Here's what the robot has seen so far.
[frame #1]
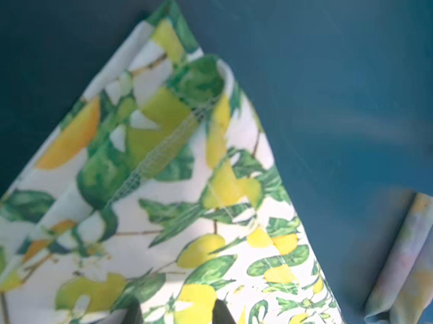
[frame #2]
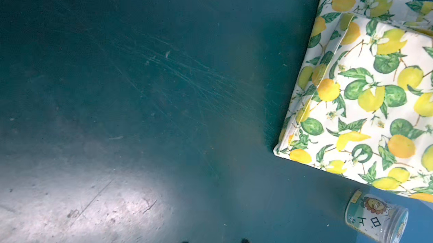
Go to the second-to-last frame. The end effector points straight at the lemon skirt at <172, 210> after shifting 0 cm to the left and 4 cm up.
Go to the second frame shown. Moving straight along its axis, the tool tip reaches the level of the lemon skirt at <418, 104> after 13 cm.
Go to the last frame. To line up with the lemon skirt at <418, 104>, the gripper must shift right.
